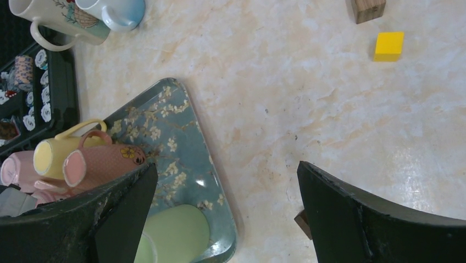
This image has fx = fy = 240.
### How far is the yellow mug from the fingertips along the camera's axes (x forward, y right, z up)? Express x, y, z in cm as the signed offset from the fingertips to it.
[22.0, -27.7, -0.5]

